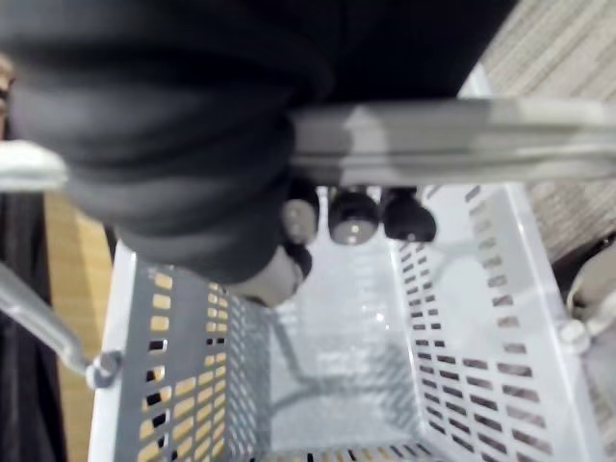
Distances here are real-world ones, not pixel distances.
From the spot at (366, 272) to the spot at (355, 346) it is 0.087 m.
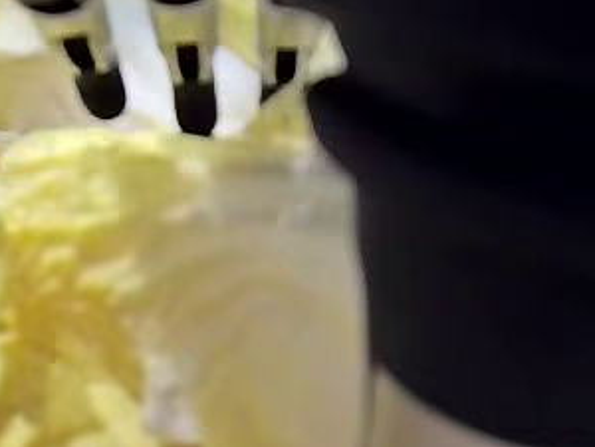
From the spot at (395, 229) to the crinkled yellow cabbage leaf seen at (161, 302) it is 0.109 m.
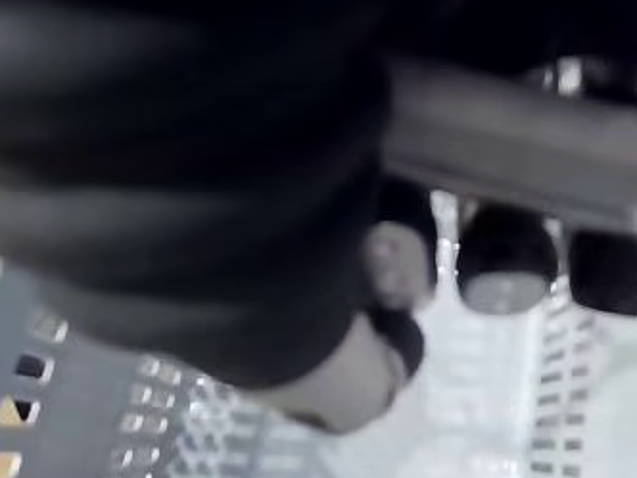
From the basket seen at (628, 457) to the spot at (400, 379) it is 0.179 m.
